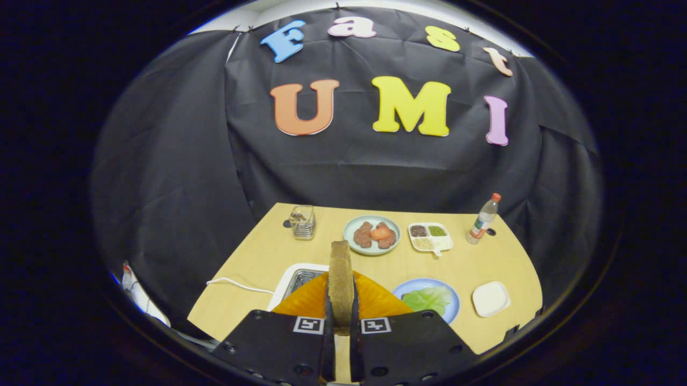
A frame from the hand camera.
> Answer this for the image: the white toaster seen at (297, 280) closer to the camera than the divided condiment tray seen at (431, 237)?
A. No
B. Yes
B.
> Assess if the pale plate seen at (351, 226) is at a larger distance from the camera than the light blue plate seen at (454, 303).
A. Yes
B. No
A.
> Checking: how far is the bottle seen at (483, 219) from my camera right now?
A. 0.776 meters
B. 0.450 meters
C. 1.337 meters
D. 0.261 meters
B.
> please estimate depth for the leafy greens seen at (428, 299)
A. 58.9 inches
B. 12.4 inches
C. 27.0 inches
B.
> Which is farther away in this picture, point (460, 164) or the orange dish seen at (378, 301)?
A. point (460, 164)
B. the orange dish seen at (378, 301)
A.
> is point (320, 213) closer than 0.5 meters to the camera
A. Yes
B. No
B.
